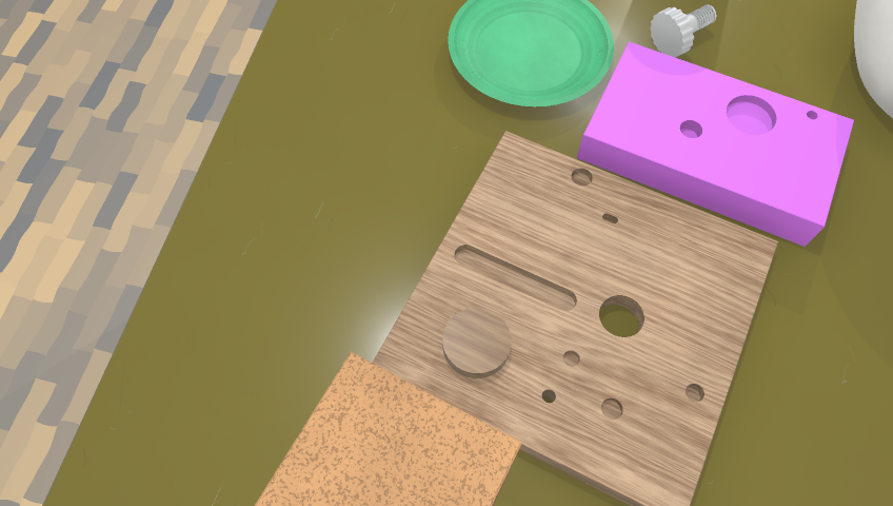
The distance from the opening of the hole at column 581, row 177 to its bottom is 0.7 centimeters.
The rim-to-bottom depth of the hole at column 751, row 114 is 0.8 centimeters.
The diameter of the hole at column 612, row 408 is 1.3 centimeters.
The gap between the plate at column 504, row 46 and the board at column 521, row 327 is 2.6 centimeters.
